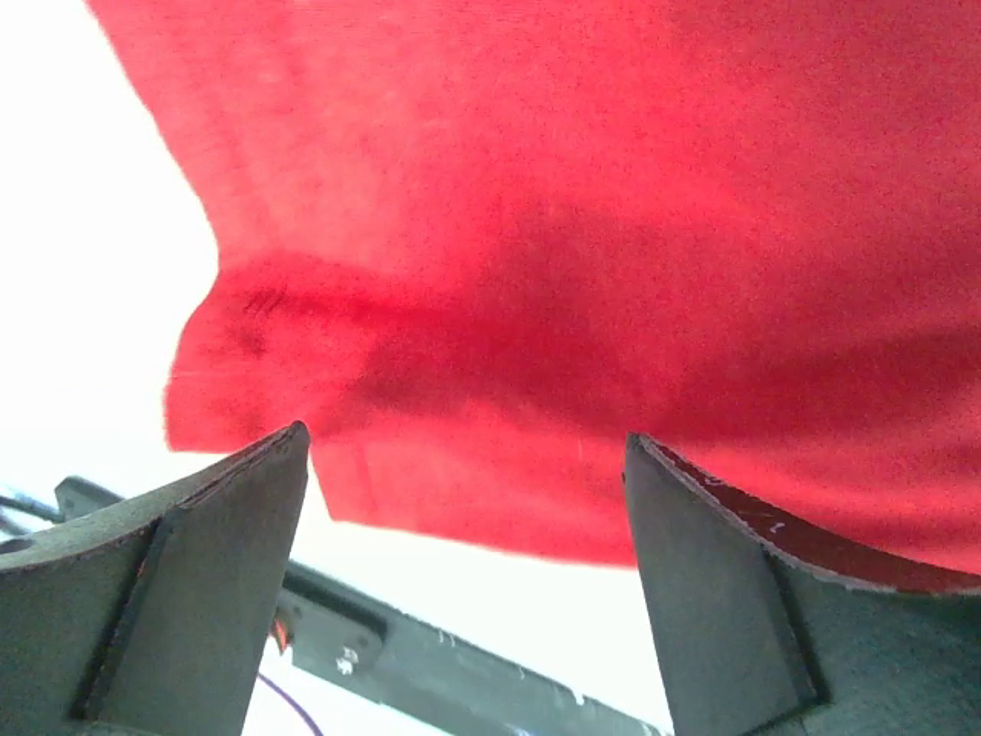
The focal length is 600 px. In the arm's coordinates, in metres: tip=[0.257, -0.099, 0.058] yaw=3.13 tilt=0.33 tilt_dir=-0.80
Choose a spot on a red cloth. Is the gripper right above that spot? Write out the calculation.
Red cloth: pixel (526, 233)
Where the gripper would land: (507, 337)
Offset right in the image ~ 0.005 m
Offset up in the image ~ 0.035 m
Image right, in the arm's axes = (cos(yaw), sin(yaw)) = (cos(3.13), sin(3.13)) = (-1.000, 0.012)
Image up, in the arm's axes = (-sin(yaw), cos(yaw)) = (-0.012, -1.000)
Move = offset right * image right + offset up * image up = 0.005 * (-1.000, 0.012) + 0.035 * (-0.012, -1.000) = (-0.005, -0.035) m
New position = tip + move = (0.257, -0.099) + (-0.005, -0.035) = (0.252, -0.134) m
Length of the move = sqrt((-0.005)**2 + (-0.035)**2) = 0.035 m
Lined up (within 0.02 m)? 0.035 >= 0.02, so no
